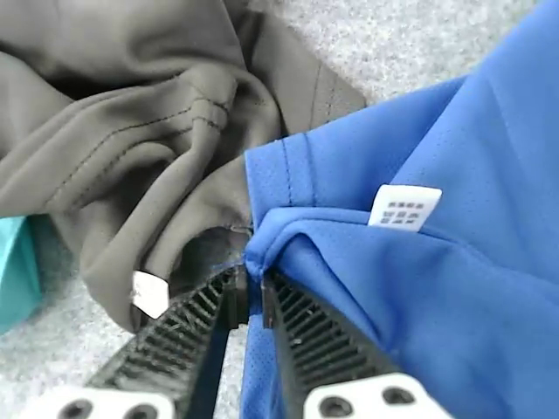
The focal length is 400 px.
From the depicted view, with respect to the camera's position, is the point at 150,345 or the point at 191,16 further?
the point at 191,16

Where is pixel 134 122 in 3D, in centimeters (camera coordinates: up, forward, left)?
(2.6, 12.3, 4.2)

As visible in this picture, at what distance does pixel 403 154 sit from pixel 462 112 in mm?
19

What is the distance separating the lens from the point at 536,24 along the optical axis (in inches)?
4.45

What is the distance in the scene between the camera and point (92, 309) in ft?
0.49

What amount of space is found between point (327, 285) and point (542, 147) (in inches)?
2.85

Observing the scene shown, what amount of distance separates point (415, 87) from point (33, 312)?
16.3cm

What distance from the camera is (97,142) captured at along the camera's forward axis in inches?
4.49

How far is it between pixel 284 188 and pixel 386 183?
0.105ft

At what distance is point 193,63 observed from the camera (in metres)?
0.12

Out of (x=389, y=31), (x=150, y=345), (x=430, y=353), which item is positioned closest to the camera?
(x=150, y=345)

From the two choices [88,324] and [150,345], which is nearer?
[150,345]

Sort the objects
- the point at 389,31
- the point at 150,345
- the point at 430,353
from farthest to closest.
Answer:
the point at 389,31, the point at 430,353, the point at 150,345

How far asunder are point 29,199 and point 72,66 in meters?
0.05

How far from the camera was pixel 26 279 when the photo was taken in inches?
5.73

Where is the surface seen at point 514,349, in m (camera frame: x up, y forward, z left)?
(-0.037, 0.103, -0.063)

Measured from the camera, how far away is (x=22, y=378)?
0.15 meters

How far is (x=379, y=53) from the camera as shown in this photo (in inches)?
5.41

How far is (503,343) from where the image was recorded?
4.07 inches

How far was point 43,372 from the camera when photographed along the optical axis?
152mm

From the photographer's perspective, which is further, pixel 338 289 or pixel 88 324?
pixel 88 324

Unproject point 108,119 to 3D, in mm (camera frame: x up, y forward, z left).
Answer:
(25, 117, 47)

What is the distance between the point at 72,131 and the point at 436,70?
115 millimetres
